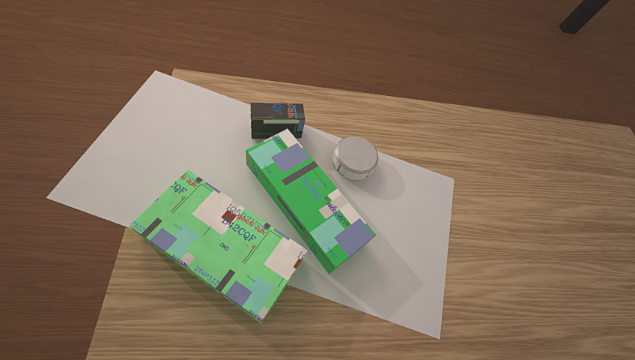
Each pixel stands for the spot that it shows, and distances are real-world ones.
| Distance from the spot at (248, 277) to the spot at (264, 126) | 27.4 cm |
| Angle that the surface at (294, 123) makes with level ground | 88 degrees |
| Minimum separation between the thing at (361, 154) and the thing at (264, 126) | 7.2 cm |
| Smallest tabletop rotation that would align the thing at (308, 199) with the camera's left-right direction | 52 degrees |
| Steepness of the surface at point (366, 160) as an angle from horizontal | 0 degrees |
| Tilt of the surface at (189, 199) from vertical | 90 degrees |
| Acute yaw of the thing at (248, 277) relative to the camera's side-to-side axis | 32 degrees |
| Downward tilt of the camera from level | 61 degrees |
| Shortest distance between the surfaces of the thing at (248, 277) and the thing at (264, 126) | 13.9 cm |
